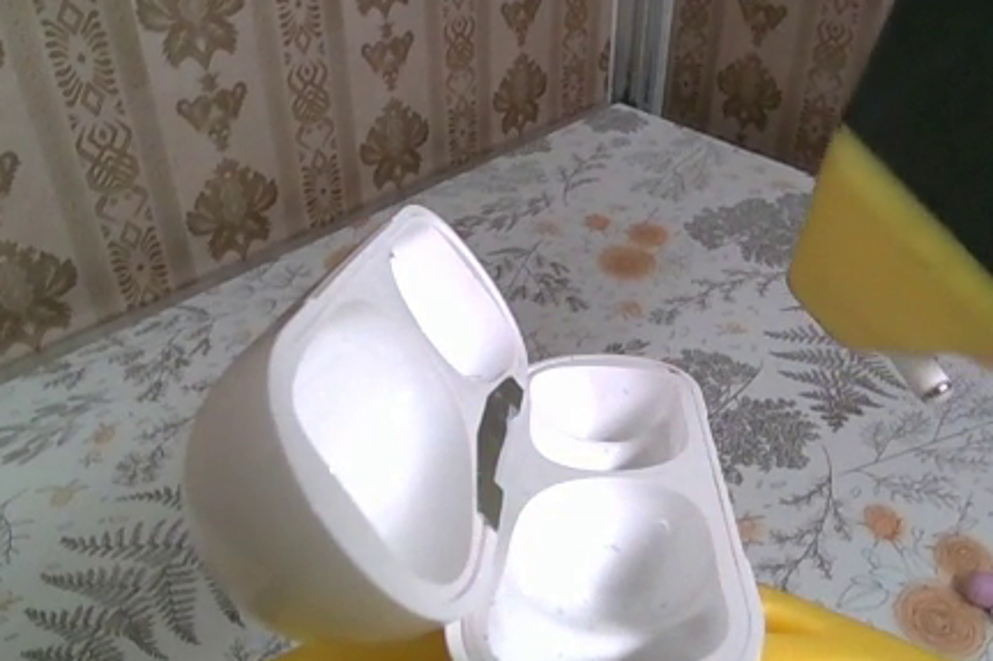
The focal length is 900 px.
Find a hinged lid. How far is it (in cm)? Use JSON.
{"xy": [346, 443], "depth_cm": 5.5}
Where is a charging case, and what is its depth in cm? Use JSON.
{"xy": [397, 482], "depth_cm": 5.8}
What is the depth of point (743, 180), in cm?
72.3
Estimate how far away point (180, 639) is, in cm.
36.6
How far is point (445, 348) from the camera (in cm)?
8.4
